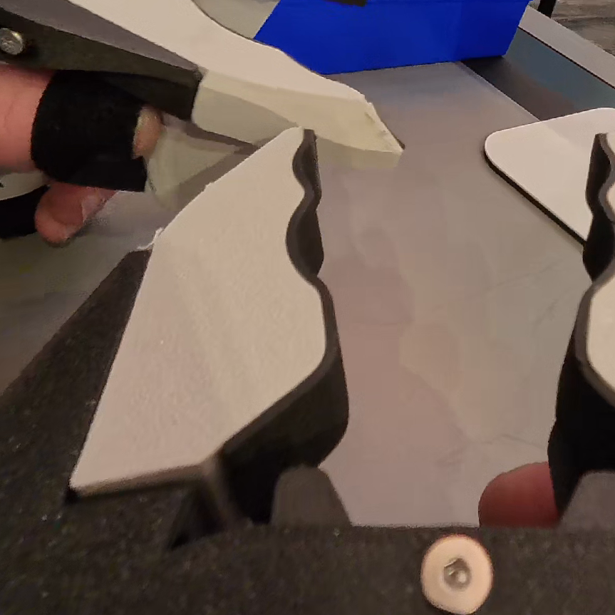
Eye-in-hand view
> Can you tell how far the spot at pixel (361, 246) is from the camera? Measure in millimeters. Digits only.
257
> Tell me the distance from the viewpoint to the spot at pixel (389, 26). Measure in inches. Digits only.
13.8
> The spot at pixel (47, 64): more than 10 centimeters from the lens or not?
yes
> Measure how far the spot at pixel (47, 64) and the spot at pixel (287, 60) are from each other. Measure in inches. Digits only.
2.1
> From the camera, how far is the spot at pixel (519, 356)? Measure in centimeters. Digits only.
22.3
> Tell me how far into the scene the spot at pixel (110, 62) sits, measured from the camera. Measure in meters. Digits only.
0.132
